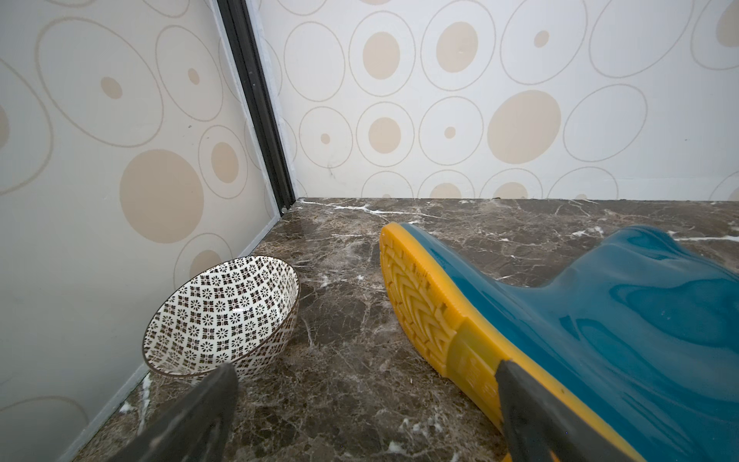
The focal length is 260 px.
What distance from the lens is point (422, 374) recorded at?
0.211 m

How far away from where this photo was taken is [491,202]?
0.427 metres

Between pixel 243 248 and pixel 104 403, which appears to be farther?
pixel 243 248

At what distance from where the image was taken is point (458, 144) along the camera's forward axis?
0.446m

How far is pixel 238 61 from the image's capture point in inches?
16.25

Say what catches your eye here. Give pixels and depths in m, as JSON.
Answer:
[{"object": "teal boot", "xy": [599, 320], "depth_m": 0.183}]

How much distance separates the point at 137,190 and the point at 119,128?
0.060m

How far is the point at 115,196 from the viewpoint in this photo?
26.3cm

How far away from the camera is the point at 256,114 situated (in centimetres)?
45.6

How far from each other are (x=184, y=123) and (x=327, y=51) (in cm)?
23.5

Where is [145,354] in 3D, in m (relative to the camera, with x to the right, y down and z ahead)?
(-0.153, 0.080, 0.178)

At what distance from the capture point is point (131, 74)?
275mm

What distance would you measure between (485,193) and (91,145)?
0.531m

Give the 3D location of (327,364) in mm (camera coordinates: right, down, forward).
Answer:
(-34, 110, 227)

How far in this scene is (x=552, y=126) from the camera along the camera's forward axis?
0.405 m

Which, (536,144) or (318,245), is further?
(536,144)

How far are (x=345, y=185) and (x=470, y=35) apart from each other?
0.991 ft

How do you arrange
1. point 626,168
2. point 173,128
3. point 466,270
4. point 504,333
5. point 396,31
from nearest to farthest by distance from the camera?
point 504,333 < point 466,270 < point 173,128 < point 396,31 < point 626,168
